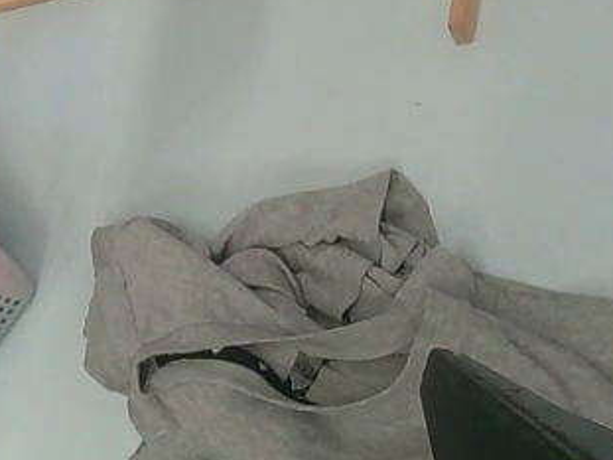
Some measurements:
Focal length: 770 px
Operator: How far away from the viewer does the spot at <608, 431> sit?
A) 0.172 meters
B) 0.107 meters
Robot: B
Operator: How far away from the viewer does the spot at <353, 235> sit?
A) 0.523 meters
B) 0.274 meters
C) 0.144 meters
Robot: A
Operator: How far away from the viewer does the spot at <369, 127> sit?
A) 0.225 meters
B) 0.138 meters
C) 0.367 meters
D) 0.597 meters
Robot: D
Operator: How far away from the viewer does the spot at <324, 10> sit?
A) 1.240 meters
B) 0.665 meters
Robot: B
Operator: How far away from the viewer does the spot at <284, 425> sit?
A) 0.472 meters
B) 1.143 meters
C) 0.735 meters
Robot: A
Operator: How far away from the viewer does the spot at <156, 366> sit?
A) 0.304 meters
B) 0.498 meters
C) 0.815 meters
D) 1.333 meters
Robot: B
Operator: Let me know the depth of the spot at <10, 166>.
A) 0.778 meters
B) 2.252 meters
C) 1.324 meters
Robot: A
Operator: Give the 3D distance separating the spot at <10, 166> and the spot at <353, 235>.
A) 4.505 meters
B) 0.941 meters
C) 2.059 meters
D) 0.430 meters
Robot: D
